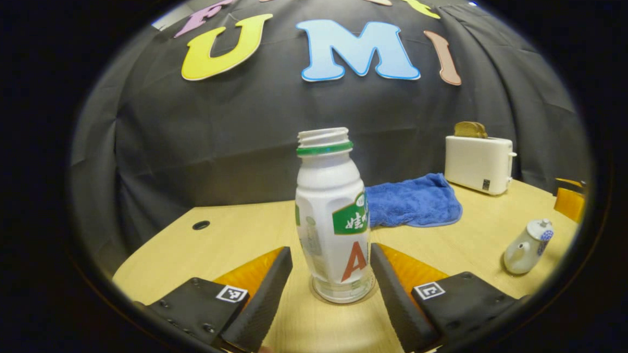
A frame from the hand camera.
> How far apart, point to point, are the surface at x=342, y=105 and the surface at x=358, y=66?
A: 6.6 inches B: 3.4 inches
A
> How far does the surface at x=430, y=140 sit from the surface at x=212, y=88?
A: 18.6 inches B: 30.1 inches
B
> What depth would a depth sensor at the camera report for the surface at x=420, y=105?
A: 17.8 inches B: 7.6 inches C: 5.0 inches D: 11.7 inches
A
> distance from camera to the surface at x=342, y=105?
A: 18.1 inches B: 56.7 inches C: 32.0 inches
A
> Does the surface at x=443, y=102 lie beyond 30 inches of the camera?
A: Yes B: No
B
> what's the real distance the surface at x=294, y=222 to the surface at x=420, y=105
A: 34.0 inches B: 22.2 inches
B
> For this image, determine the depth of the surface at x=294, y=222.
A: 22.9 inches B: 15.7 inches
B
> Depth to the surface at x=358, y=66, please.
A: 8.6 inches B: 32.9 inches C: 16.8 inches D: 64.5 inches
C
